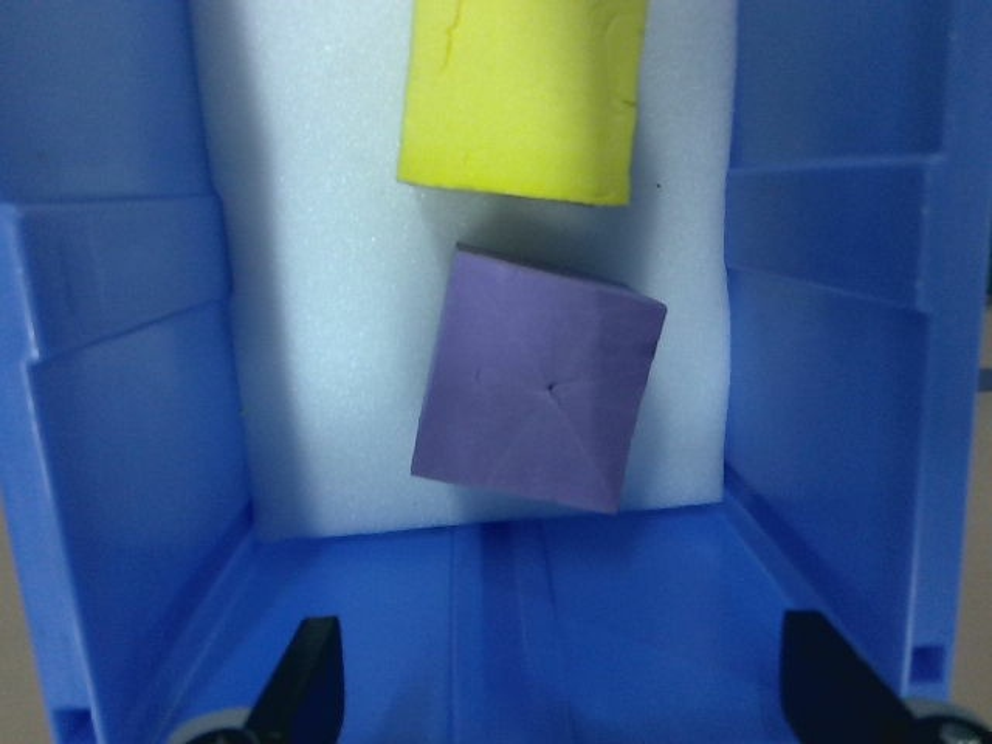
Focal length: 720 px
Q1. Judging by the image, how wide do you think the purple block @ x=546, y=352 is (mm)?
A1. 56 millimetres

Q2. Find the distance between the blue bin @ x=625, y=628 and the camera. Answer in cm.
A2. 21.0 centimetres

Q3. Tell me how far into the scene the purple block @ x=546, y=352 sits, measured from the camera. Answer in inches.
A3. 7.5 inches

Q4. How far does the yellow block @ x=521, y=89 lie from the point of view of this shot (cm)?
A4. 17.6 centimetres

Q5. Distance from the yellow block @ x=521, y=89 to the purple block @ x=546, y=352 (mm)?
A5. 66 millimetres

